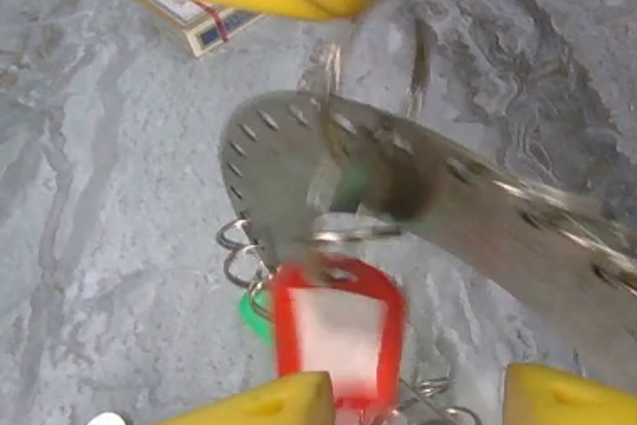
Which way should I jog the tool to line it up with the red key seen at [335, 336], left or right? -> left
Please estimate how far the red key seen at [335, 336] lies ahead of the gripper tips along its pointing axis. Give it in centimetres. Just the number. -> 2.2
